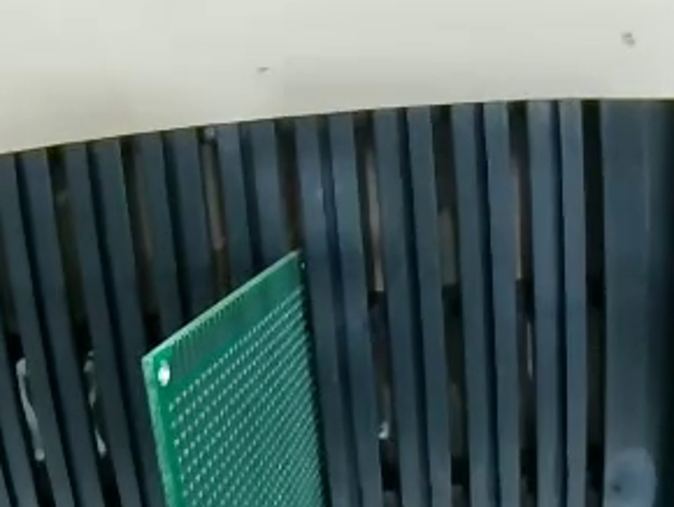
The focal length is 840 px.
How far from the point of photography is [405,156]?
0.573 feet

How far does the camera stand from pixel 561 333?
0.18m

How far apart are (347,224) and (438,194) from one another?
0.02 m

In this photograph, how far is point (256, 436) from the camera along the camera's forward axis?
5.57 inches

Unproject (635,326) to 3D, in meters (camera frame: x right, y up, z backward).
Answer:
(0.065, -0.015, -0.177)

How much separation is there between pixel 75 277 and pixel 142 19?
6.1cm

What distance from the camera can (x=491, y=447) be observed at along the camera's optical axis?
182 mm

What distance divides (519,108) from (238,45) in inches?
2.54

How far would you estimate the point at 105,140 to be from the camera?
173mm

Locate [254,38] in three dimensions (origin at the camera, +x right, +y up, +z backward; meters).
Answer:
(-0.019, 0.050, -0.189)

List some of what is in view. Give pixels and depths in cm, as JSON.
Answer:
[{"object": "slotted rack", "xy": [545, 389], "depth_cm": 17.8}]

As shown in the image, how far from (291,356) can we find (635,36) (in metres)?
0.11

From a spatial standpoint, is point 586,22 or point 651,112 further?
point 586,22

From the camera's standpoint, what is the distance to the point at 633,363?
17.8cm

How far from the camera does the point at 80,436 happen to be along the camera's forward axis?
0.595 feet

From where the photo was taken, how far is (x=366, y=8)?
189mm
